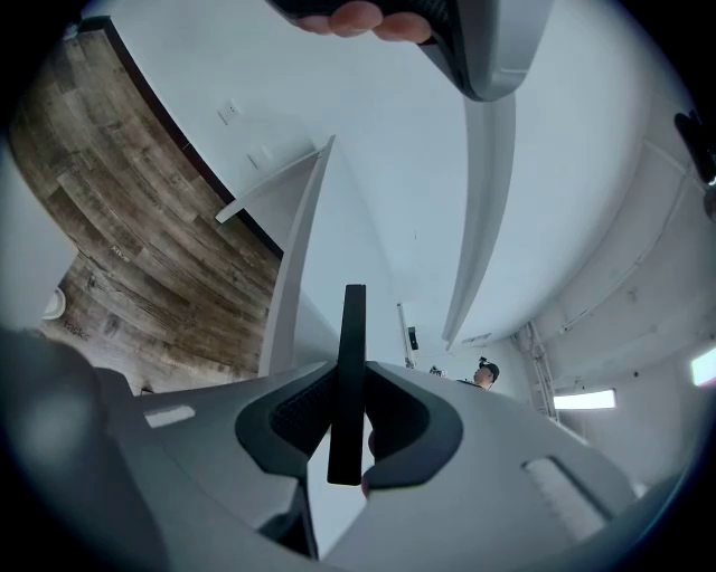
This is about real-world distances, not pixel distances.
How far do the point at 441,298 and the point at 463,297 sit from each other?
276 millimetres

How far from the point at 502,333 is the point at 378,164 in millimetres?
3555

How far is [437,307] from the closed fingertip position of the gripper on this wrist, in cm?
195.8

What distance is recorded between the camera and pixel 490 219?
0.83m

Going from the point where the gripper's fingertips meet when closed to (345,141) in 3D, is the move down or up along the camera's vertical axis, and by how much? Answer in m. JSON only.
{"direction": "up", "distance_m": 0.645}

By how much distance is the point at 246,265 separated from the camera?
880 millimetres

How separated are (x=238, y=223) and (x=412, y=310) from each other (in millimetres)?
1753

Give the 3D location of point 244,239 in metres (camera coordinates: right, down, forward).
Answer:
(-0.655, -0.262, 0.880)

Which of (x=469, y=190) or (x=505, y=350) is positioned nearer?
(x=469, y=190)

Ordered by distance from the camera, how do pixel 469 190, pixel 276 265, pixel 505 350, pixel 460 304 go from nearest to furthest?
pixel 469 190
pixel 276 265
pixel 460 304
pixel 505 350

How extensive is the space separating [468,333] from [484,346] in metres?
1.34

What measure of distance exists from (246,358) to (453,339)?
2768 mm

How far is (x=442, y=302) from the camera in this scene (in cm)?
171.6

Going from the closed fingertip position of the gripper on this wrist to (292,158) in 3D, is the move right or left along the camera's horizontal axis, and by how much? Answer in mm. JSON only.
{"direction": "left", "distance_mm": 272}

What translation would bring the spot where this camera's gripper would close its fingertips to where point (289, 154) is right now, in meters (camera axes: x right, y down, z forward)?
(-0.284, -0.618, 0.501)

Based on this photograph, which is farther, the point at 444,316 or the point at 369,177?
the point at 444,316

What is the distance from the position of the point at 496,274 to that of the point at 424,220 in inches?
30.45

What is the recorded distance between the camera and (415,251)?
1120mm

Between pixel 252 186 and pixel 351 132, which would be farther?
pixel 252 186

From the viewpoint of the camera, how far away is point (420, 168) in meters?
0.68

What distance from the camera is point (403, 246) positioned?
1075 mm

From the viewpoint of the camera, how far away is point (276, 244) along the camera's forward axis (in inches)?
39.43

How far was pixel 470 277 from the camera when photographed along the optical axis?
53.48 inches

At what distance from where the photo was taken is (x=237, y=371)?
668 millimetres

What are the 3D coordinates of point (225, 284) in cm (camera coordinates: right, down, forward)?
(-65.6, 0.1, 73.3)

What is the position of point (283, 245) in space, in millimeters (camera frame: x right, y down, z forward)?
(-455, -245, 1009)

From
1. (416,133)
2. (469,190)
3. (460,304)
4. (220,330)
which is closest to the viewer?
(416,133)
